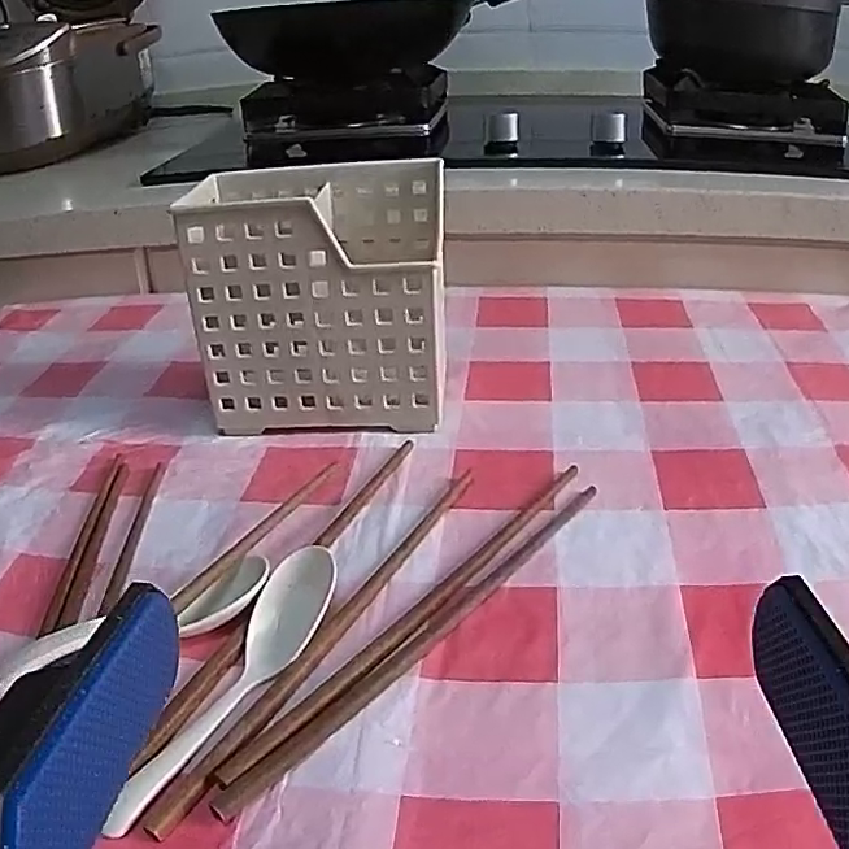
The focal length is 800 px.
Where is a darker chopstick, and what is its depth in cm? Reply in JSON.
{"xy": [299, 747], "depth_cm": 27.6}
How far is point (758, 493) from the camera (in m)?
0.415
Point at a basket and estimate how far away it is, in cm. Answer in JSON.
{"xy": [313, 271], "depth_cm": 43.4}
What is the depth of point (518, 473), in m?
0.442
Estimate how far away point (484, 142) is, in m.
0.794
